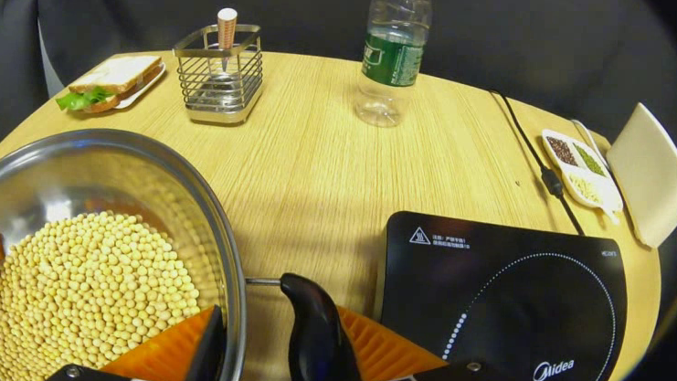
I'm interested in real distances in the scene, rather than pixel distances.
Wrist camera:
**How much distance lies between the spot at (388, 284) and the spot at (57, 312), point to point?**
Around 217 millimeters.

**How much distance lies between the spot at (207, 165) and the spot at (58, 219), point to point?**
Around 147 millimeters.

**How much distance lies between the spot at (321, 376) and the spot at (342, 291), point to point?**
Around 100 millimeters.

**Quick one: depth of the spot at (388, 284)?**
Around 161 millimeters.

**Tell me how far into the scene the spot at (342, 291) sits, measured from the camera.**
Around 190 millimeters.

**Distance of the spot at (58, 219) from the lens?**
Around 157 millimeters.

